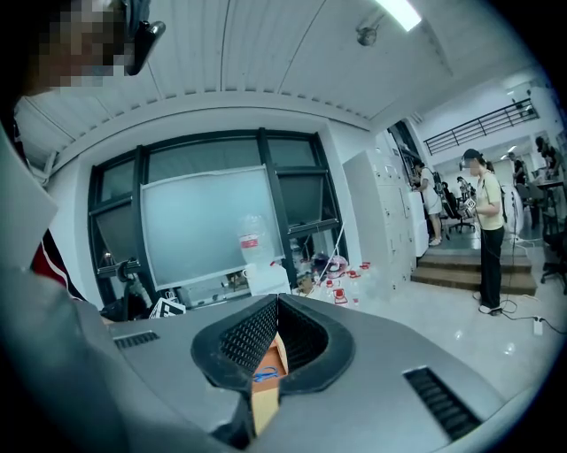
Operator: Let me know the depth of the surface at (383, 293). Tell me briefly.
Robot: Somewhere near 1.33 m.
Operator: How far off is the surface at (405, 239) from whoever took this picture? Answer in a sentence.
Robot: I'd estimate 1.38 m.
Operator: Please give distance of the surface at (292, 247) from the surface at (275, 104). Tell me briefly.
Robot: Somewhere around 2.01 m.
Operator: Distance of the surface at (299, 230) from the lens? Tell me briefly.
Robot: Around 1.67 m.
